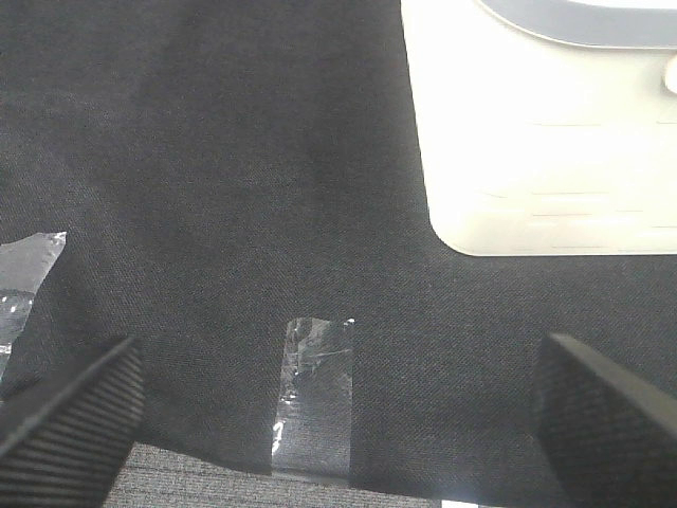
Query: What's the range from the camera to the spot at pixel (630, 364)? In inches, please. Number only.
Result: 13.0
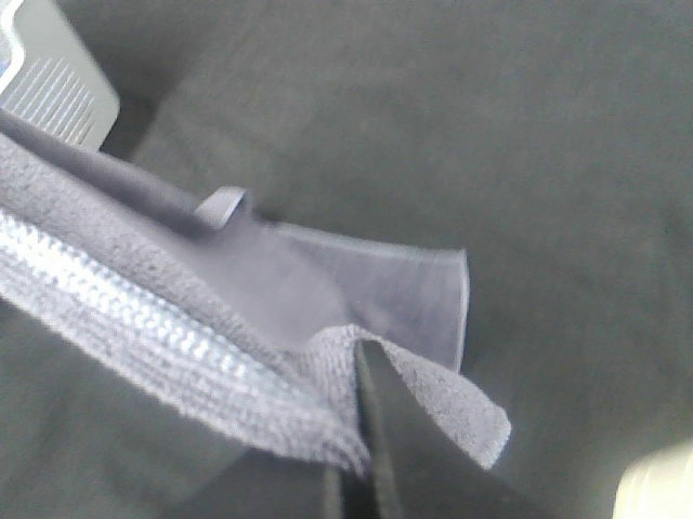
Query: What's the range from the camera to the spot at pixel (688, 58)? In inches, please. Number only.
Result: 21.9
